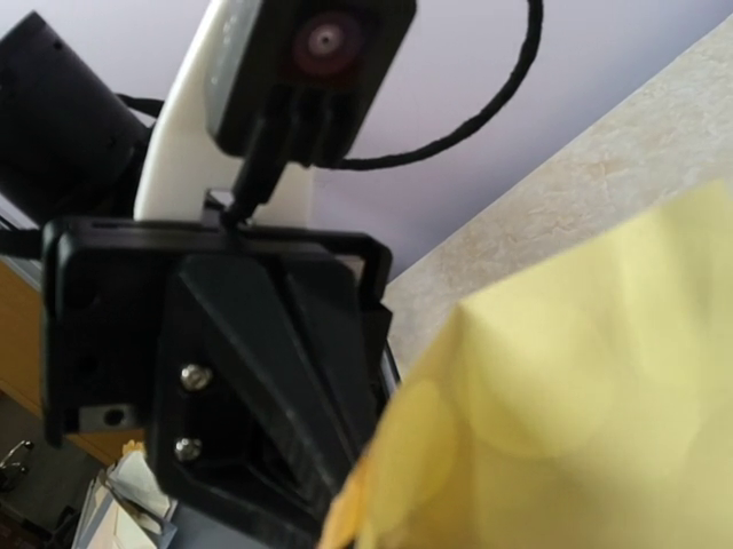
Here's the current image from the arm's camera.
[request] From the camera, how far is pixel (227,167)? Report lengths in centimetres.
[reply] 15.3 cm
[request] Which is the more faraway one, pixel (64,134) or pixel (406,29)?
[reply] Pixel (64,134)
[request] Estimate the distance that separates pixel (32,428) and pixel (227,167). Report lengths in centimetres.
[reply] 469.1 cm
[request] Please give distance of pixel (335,379) from pixel (632,203). Report lengths in centimetres.
[reply] 49.5 cm
